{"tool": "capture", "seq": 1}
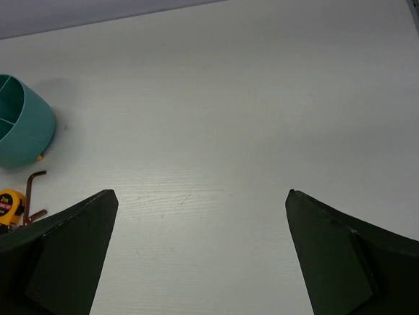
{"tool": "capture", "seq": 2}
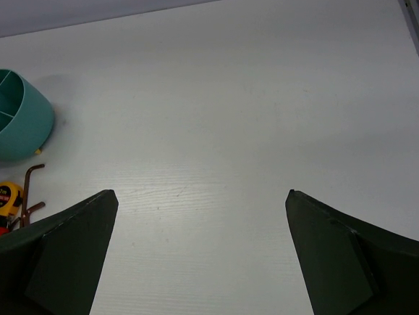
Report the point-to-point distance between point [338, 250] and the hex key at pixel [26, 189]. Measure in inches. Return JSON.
{"answer_in": 21.0}

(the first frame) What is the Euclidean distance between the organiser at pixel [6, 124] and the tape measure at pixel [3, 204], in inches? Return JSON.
{"answer_in": 5.2}

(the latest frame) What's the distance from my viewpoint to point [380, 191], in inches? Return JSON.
{"answer_in": 15.4}

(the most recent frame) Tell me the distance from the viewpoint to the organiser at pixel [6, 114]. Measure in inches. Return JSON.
{"answer_in": 17.2}

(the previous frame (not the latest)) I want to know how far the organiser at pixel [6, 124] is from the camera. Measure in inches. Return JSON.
{"answer_in": 17.8}

